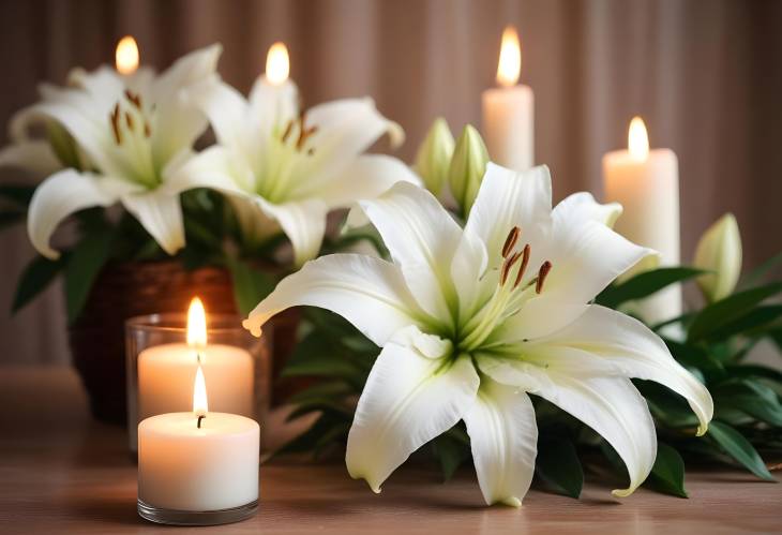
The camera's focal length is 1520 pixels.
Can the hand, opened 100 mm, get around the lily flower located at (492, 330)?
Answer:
no
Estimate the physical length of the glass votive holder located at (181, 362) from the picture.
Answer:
About 70 mm, I think.
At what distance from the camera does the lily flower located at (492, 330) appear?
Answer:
689 mm, roughly.
